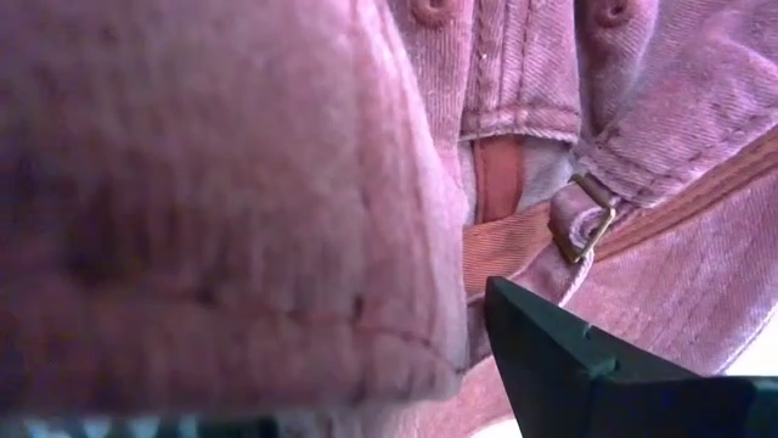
Sideways distance, fingertips to the strap buckle at column 587, row 228?
A: 1.9 inches left
B: 1.9 inches right
Answer: B
Wrist camera view: which way, up or down, to aim the gripper at the strap buckle at column 587, row 228?
A: down
B: up
Answer: B
What's the camera's distance to the strap buckle at column 587, row 228?
A: 10.1 inches
B: 4.7 inches
C: 47.0 inches
D: 21.8 inches
Answer: B
